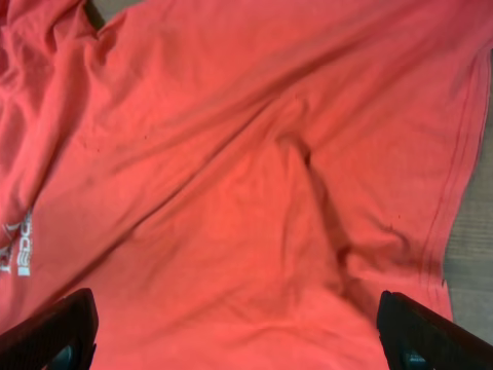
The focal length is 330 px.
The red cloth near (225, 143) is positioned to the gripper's left.
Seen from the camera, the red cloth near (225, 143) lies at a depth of 0.324 m.
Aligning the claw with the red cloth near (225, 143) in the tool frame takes 0.020 m to the left and 0.027 m down.
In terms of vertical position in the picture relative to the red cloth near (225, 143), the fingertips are further down.
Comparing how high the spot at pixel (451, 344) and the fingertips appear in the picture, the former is lower.
